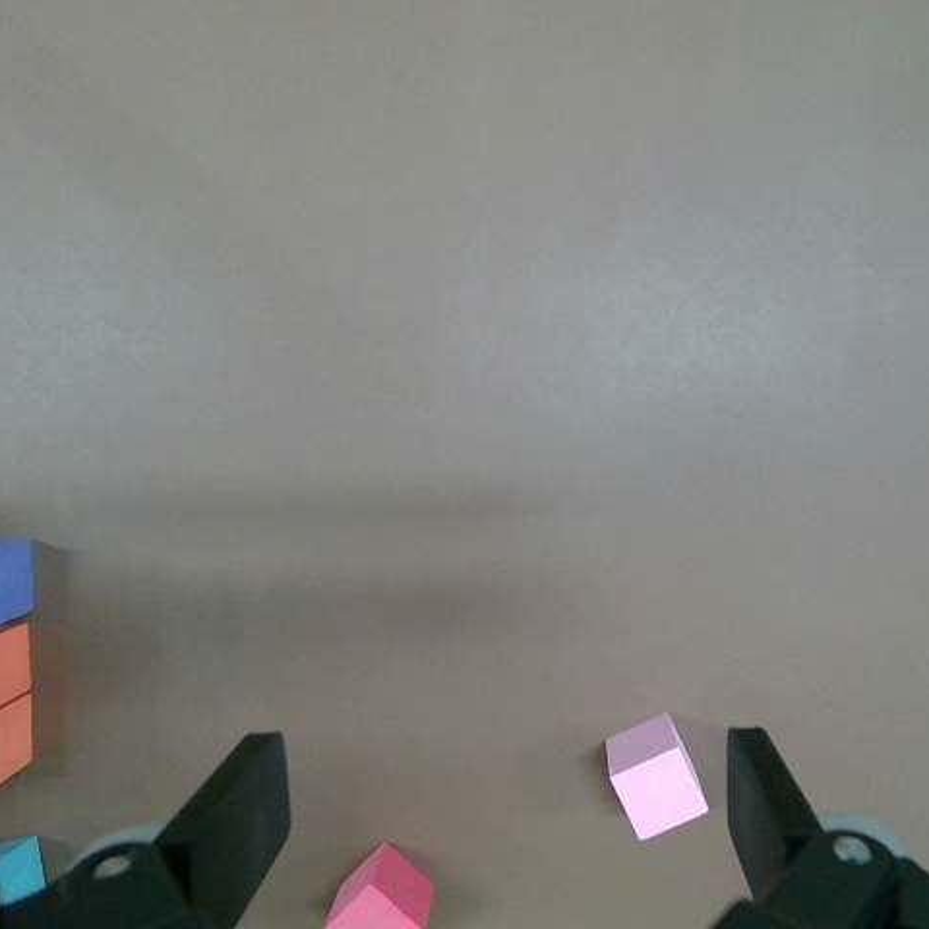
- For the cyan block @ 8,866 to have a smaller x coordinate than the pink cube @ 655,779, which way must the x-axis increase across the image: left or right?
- right
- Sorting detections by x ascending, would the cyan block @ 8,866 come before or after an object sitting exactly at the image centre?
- before
